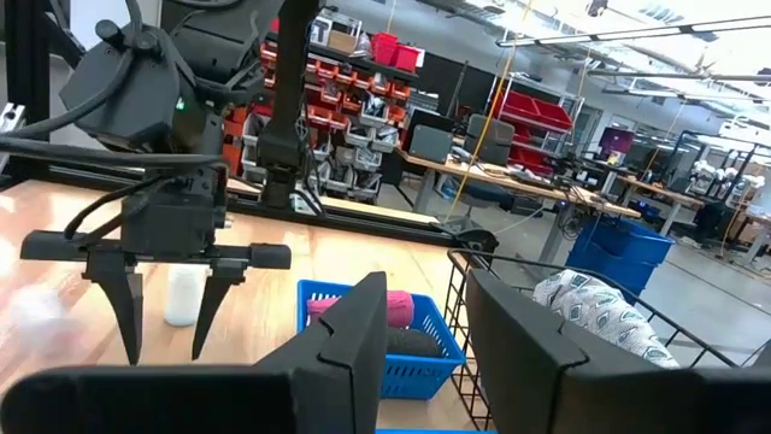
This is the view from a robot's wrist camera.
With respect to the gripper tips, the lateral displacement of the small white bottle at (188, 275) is 207 mm left.
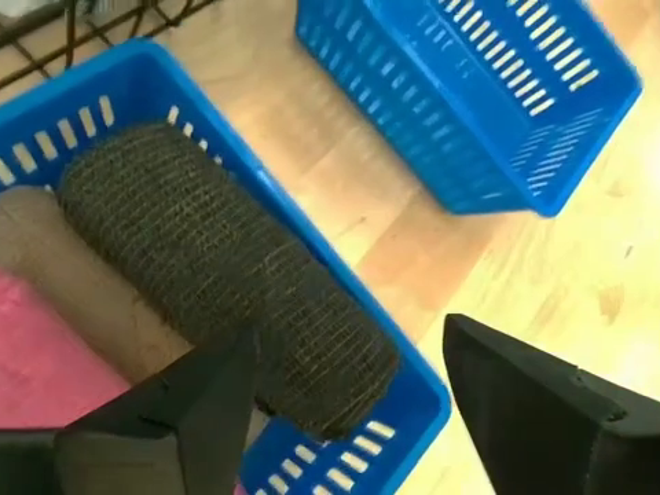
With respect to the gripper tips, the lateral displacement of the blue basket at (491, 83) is 93 mm right.
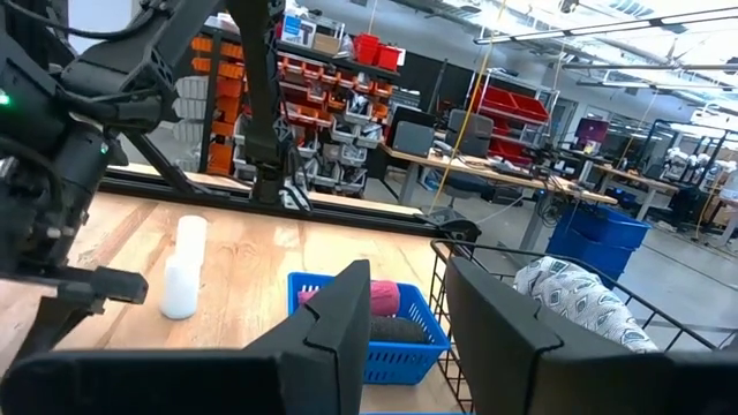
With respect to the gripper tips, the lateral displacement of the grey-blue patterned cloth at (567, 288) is 191 mm right.
